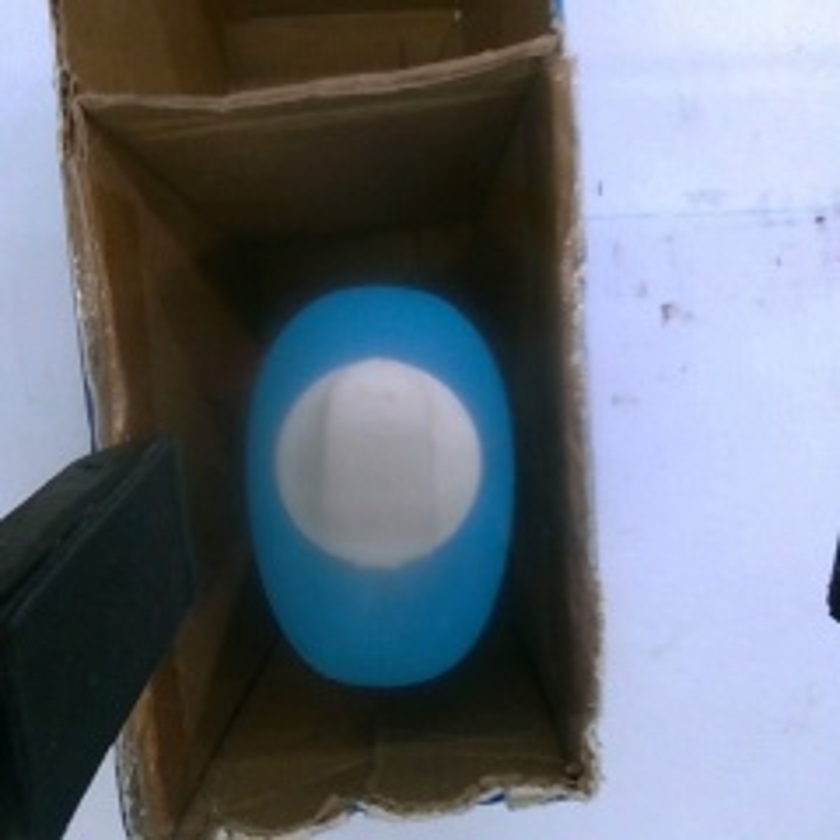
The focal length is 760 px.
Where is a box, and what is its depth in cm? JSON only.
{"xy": [316, 148], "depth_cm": 18.3}
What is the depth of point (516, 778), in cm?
15.8
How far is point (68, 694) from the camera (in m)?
0.070
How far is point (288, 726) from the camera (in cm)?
20.3
